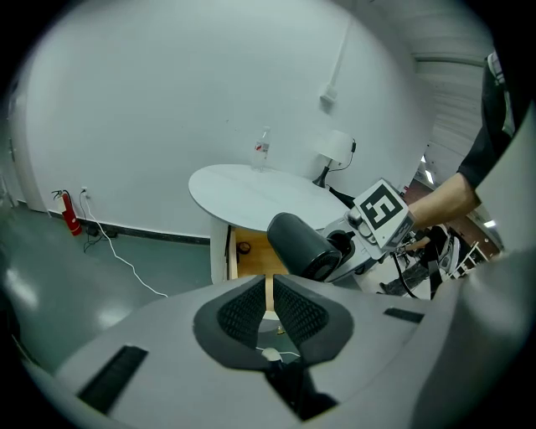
Please estimate how far the drawer at 250,256 lies from the dryer at 301,245. 37.4 cm
Can you estimate how wide the dryer at 301,245 actually is? 6.7 cm
What length does the dryer at 301,245 have? 12.2 cm
Please report the distance between the lens and the drawer at 250,256. 49.4 cm
